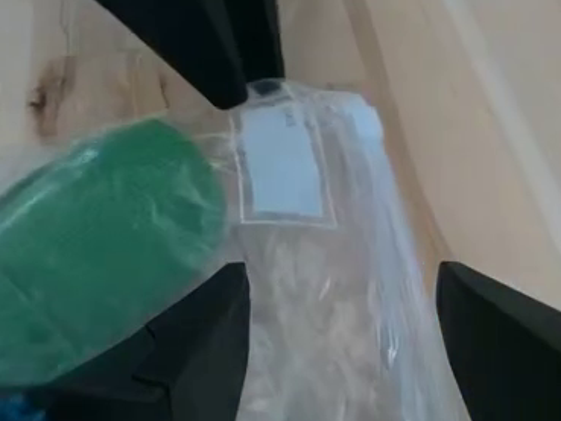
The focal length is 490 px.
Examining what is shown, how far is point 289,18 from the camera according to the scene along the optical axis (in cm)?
21.3

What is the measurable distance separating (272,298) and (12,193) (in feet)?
0.310

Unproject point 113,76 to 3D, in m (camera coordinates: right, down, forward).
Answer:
(-0.066, -0.053, 0.198)

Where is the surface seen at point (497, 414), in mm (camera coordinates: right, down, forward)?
(36, 34, 80)

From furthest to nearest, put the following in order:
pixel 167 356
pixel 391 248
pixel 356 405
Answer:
pixel 391 248 → pixel 356 405 → pixel 167 356

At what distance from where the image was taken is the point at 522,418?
0.073 meters

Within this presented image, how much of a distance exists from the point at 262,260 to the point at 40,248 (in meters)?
0.068

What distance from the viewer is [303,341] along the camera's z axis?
15.1 cm

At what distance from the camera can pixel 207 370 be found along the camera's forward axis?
0.073 m

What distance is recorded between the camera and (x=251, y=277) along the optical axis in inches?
6.28

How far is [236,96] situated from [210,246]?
49 mm

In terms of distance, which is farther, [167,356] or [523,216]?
[523,216]

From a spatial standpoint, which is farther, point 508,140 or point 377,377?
point 508,140

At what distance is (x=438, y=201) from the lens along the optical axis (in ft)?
0.566

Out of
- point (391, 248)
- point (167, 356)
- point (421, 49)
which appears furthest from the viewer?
point (421, 49)

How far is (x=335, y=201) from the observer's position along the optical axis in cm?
17.0

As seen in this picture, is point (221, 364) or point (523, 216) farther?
point (523, 216)

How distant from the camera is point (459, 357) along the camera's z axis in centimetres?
9.4

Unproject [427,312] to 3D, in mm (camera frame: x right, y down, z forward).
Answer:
(47, 32, 155)

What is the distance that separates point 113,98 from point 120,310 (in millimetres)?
87

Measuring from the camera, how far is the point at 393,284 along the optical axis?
158mm

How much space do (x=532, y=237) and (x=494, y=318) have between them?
100 mm

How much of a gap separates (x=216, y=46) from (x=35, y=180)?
77mm
